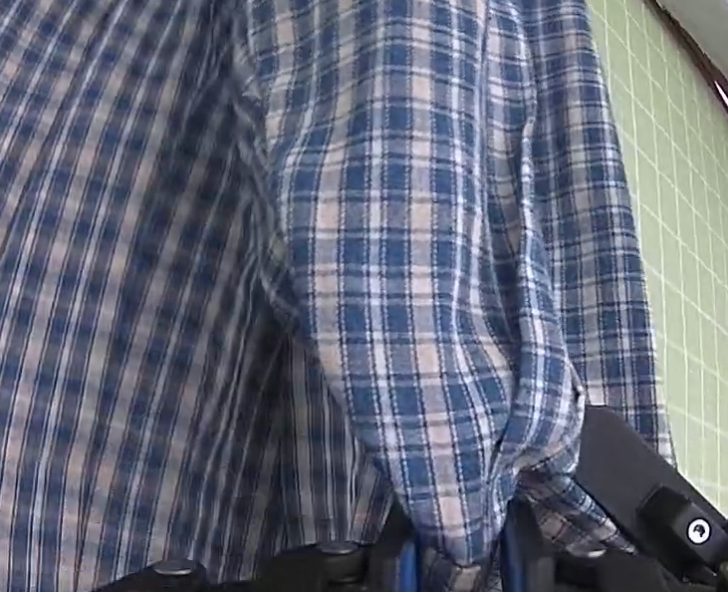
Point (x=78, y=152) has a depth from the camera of twenty centimetres.
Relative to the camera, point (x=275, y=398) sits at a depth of twenty-three centimetres.
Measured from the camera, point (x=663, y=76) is sixty-two centimetres away.
